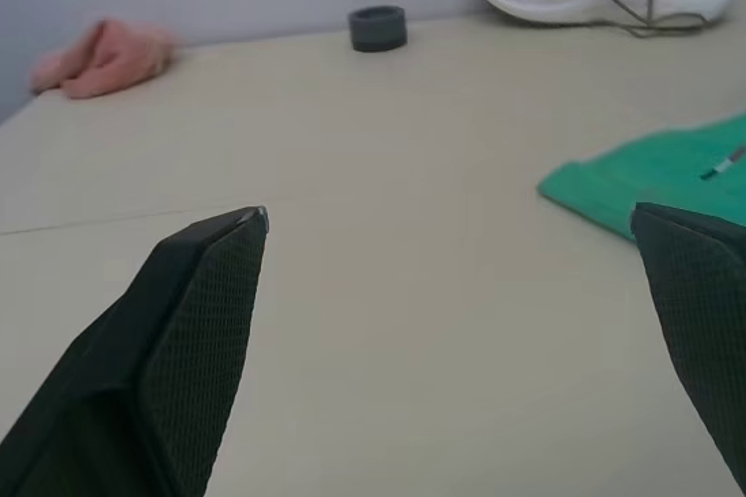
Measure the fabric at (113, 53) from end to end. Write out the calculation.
Real size: about 16.1 cm
Edge pixels: (30, 85), (167, 34)
Apparent size = sqrt((167 - 30)^2 + (85 - 34)^2) = 146 px
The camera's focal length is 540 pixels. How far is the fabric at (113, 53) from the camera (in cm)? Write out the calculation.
Depth = focal length * real size / apparent size = 540 * 16.1 / 146 = 59.5 cm
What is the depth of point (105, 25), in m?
0.572
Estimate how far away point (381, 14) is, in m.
0.627
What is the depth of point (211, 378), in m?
0.074
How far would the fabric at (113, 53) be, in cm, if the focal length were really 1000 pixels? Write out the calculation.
Depth = focal length * real size / apparent size = 1000 * 16.1 / 146 = 110.3 cm
